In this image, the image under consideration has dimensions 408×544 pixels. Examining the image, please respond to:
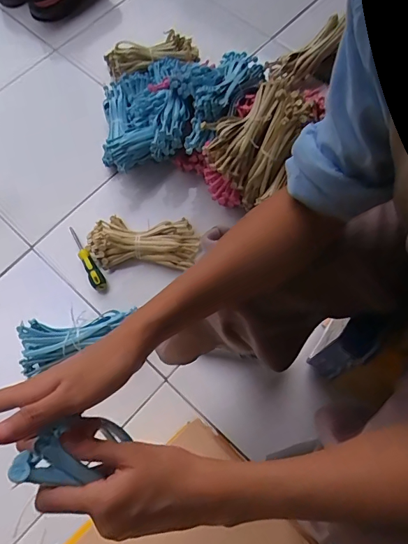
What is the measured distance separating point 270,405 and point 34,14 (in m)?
1.060

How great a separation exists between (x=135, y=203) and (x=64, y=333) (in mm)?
346

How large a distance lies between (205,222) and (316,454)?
0.666 meters

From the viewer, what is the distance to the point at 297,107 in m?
0.710

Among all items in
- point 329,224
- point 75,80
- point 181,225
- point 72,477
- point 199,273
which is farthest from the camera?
point 75,80

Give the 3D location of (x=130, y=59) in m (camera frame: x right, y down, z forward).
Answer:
(-0.166, -0.481, 0.949)

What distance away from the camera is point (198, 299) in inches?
13.34

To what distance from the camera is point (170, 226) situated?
32.47 inches

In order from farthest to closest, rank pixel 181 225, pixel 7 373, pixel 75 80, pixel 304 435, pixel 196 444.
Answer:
pixel 75 80
pixel 7 373
pixel 181 225
pixel 304 435
pixel 196 444

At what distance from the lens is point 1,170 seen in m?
1.173

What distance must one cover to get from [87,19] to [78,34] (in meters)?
0.042

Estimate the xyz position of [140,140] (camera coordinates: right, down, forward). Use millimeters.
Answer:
(-126, -258, 826)

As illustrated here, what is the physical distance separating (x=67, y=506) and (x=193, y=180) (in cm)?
75.3

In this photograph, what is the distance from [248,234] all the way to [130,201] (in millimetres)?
630

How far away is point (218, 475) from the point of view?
29.9cm

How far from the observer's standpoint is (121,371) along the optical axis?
0.993 feet

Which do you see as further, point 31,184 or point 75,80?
point 31,184

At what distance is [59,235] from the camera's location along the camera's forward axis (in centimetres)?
87.6

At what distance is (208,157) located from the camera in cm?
76.8

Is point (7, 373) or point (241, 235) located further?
point (7, 373)

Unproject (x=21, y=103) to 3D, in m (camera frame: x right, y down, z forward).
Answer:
(-0.462, -0.425, 1.060)

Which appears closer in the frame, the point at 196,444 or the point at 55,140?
the point at 196,444

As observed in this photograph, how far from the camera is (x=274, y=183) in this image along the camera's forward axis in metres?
0.775
